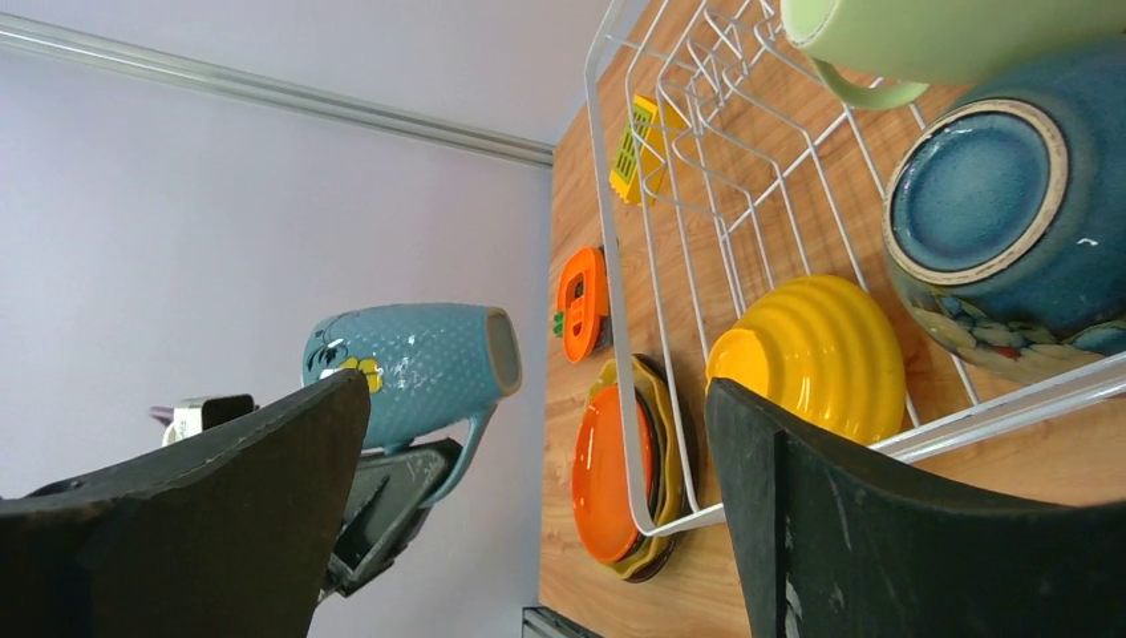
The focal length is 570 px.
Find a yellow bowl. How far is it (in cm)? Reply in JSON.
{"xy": [807, 351], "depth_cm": 27.8}
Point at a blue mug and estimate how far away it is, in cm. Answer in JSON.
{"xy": [432, 351], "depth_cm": 30.0}
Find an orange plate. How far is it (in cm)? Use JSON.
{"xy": [599, 497], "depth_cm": 52.6}
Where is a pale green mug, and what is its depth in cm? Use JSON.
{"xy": [924, 43], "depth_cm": 20.5}
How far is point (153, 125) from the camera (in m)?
0.81
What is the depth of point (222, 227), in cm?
80.3
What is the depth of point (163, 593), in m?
0.07
